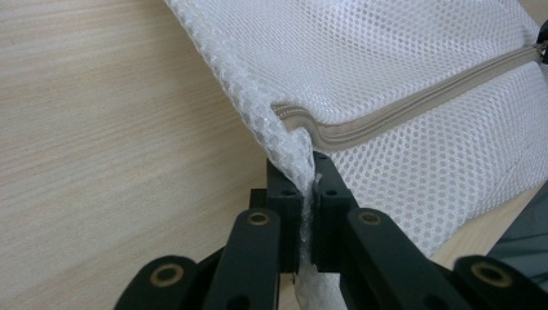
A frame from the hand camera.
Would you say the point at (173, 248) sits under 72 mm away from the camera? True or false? False.
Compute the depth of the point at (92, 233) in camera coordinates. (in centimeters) 10.8 cm.
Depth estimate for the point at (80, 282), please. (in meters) 0.101 m.
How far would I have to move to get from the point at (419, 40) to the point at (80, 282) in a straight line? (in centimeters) 23.5 cm.
